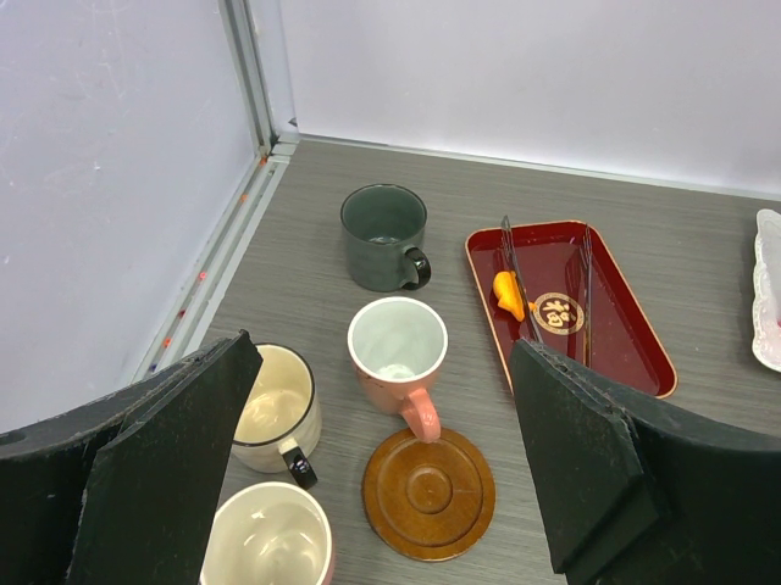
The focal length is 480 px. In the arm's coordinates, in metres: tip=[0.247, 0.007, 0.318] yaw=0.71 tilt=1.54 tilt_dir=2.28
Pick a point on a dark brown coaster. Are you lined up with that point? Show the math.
Dark brown coaster: pixel (430, 494)
Going straight down, the gripper lands at: (382, 547)
Gap right in the picture ≈ 0.039 m
Gap up in the picture ≈ 0.036 m
Picture right, in the arm's axes = (cos(yaw), sin(yaw)) = (cos(0.71), sin(0.71)) = (0.758, 0.652)
Picture up, in the arm's axes = (-sin(yaw), cos(yaw)) = (-0.652, 0.758)
Move = gap right · picture right + gap up · picture up = 0.039 · (0.758, 0.652) + 0.036 · (-0.652, 0.758) = (0.006, 0.053) m
Goal = tip + move = (0.247, 0.007) + (0.006, 0.053) = (0.253, 0.060) m
Length of the move = √(0.006² + 0.053²) = 0.053 m
Lined up (within 0.02 m)? 0.053 ≥ 0.02, so no
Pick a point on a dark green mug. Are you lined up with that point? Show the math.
Dark green mug: pixel (383, 216)
Going straight down, the gripper lands at: (382, 547)
Gap right in the picture ≈ 0.000 m
Gap up in the picture ≈ 0.328 m
Picture right, in the arm's axes = (cos(yaw), sin(yaw)) = (cos(0.71), sin(0.71)) = (0.758, 0.652)
Picture up, in the arm's axes = (-sin(yaw), cos(yaw)) = (-0.652, 0.758)
Move = gap right · picture right + gap up · picture up = 0.000 · (0.758, 0.652) + 0.328 · (-0.652, 0.758) = (-0.214, 0.249) m
Goal = tip + move = (0.247, 0.007) + (-0.214, 0.249) = (0.033, 0.256) m
Length of the move = √((-0.214)² + 0.249²) = 0.328 m
Lined up (within 0.02 m)? 0.328 ≥ 0.02, so no
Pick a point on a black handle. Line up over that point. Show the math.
Black handle: pixel (299, 468)
Going straight down, the gripper lands at: (382, 547)
Gap right in the picture ≈ -0.061 m
Gap up in the picture ≈ 0.039 m
Picture right, in the arm's axes = (cos(yaw), sin(yaw)) = (cos(0.71), sin(0.71)) = (0.758, 0.652)
Picture up, in the arm's axes = (-sin(yaw), cos(yaw)) = (-0.652, 0.758)
Move = gap right · picture right + gap up · picture up = -0.061 · (0.758, 0.652) + 0.039 · (-0.652, 0.758) = (-0.072, -0.010) m
Goal = tip + move = (0.247, 0.007) + (-0.072, -0.010) = (0.175, -0.003) m
Length of the move = √((-0.072)² + (-0.010)²) = 0.073 m
Lined up before moving (within 0.02 m)? 0.073 ≥ 0.02, so no
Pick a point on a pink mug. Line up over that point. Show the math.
Pink mug: pixel (397, 335)
Going straight down, the gripper lands at: (382, 547)
Gap right in the picture ≈ 0.013 m
Gap up in the picture ≈ 0.164 m
Picture right, in the arm's axes = (cos(yaw), sin(yaw)) = (cos(0.71), sin(0.71)) = (0.758, 0.652)
Picture up, in the arm's axes = (-sin(yaw), cos(yaw)) = (-0.652, 0.758)
Move = gap right · picture right + gap up · picture up = 0.013 · (0.758, 0.652) + 0.164 · (-0.652, 0.758) = (-0.097, 0.133) m
Goal = tip + move = (0.247, 0.007) + (-0.097, 0.133) = (0.150, 0.140) m
Length of the move = √((-0.097)² + 0.133²) = 0.165 m
Lined up before moving (within 0.02 m)? 0.165 ≥ 0.02, so no
